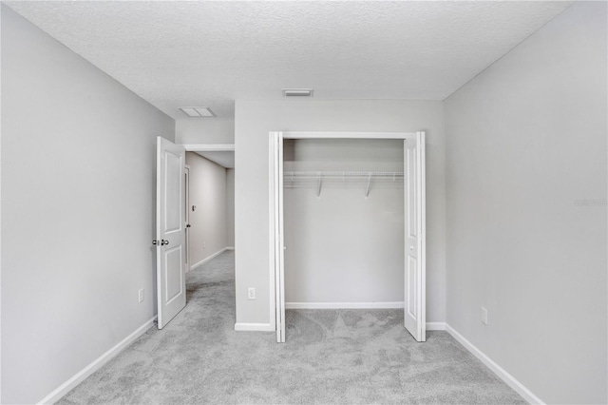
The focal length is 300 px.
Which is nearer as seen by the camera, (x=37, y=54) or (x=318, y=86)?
(x=37, y=54)

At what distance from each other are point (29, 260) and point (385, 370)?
2507 mm

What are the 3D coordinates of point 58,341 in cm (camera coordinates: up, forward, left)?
(-93, 201, 163)

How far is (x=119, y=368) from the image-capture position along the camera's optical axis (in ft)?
7.80

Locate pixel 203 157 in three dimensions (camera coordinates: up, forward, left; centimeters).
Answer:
(97, 654, 216)

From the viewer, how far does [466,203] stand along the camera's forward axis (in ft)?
8.86

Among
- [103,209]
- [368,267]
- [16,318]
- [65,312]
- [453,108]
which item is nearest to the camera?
[16,318]

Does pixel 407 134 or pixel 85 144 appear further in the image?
pixel 407 134

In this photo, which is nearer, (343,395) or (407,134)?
(343,395)

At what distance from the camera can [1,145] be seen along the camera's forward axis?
1.64 meters

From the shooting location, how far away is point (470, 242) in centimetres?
264

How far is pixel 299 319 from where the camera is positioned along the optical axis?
10.8 feet

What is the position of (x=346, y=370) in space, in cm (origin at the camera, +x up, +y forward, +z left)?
(-129, 233, -33)

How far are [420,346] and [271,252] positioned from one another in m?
1.60

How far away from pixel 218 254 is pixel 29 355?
5.73m

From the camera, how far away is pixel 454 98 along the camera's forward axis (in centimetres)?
290

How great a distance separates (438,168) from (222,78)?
7.38 feet

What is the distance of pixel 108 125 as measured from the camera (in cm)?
256

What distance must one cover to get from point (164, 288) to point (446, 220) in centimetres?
301

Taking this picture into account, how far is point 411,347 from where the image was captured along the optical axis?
8.81ft

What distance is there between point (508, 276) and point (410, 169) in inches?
48.2

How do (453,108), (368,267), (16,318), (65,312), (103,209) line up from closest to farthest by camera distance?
1. (16,318)
2. (65,312)
3. (103,209)
4. (453,108)
5. (368,267)

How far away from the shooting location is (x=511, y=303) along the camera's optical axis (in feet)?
6.94
